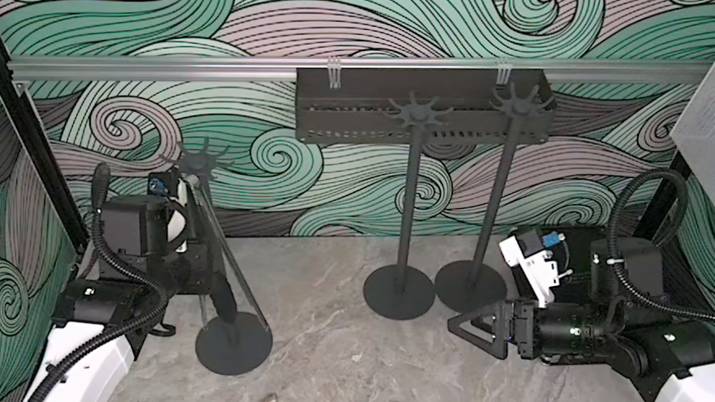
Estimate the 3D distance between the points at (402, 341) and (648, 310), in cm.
52.8
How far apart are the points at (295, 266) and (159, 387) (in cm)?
35.9
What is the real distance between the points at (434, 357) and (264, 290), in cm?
35.4
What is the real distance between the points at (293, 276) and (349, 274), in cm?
11.3
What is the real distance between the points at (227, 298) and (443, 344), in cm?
41.9
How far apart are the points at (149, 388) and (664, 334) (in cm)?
79.0
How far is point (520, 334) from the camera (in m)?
0.737
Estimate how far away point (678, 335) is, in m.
0.550
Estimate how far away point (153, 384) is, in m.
1.016
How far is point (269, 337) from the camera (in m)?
1.076
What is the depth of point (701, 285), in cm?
108.9
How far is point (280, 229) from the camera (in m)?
1.257
